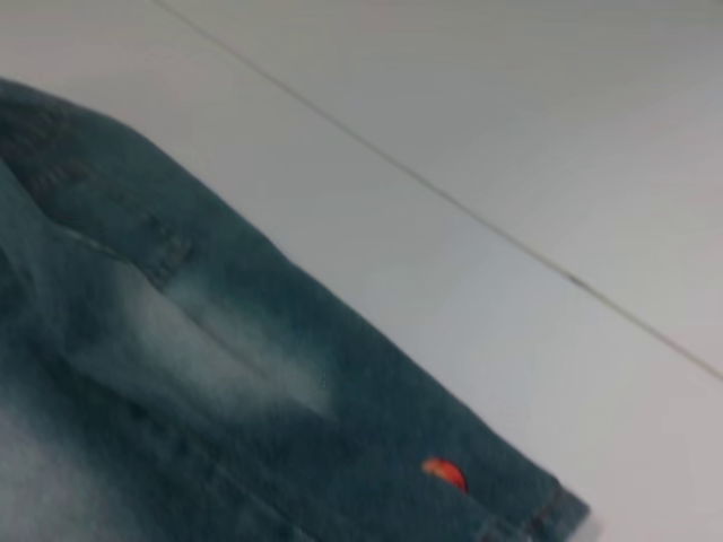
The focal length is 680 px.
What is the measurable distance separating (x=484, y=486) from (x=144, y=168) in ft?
0.983

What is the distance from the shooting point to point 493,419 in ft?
1.143

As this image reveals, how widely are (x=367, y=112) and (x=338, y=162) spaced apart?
0.079 meters

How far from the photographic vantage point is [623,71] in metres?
0.667

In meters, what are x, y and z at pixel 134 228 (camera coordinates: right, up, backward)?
(-0.144, 0.027, -0.423)

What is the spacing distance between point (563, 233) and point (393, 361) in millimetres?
173

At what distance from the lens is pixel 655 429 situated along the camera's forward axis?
0.354 metres

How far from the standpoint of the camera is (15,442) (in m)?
0.306

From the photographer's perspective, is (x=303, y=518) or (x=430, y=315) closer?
(x=303, y=518)

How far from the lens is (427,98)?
590 millimetres

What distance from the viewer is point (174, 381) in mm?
345

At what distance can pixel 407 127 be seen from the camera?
1.813ft

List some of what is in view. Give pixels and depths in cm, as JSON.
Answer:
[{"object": "denim", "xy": [170, 374], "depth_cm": 34.7}]

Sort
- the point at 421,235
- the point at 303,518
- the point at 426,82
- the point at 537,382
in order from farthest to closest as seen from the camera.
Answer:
the point at 426,82, the point at 421,235, the point at 537,382, the point at 303,518

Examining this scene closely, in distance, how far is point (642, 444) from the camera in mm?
347

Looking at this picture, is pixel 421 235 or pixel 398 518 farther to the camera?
pixel 421 235

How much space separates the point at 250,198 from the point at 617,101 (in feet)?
1.169

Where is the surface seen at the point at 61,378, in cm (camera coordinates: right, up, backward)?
(-15.0, -5.2, -33.6)
